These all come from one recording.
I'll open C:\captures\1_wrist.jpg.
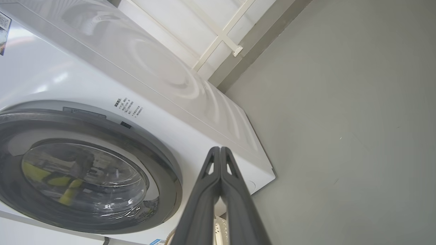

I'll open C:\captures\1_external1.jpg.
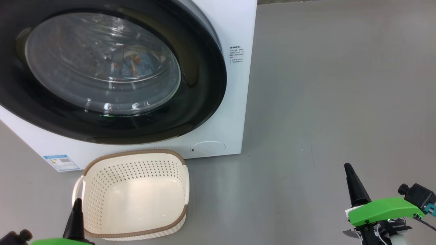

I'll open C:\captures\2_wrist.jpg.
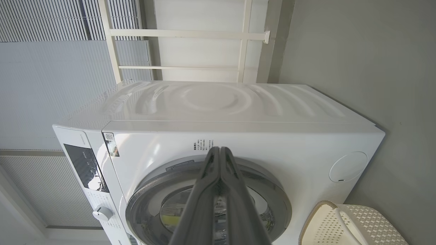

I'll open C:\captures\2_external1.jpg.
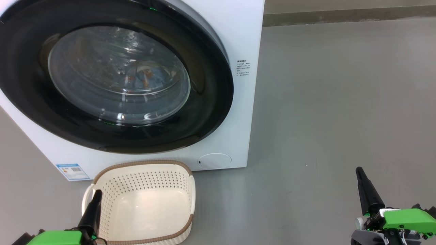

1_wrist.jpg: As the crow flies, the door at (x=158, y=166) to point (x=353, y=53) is 0.65 metres.
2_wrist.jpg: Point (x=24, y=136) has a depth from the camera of 1.21 metres.
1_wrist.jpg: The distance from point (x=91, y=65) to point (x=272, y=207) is 0.54 metres.
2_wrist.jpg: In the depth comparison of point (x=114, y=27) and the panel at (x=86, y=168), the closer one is the panel at (x=86, y=168).
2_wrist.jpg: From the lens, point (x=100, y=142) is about 0.37 metres away.
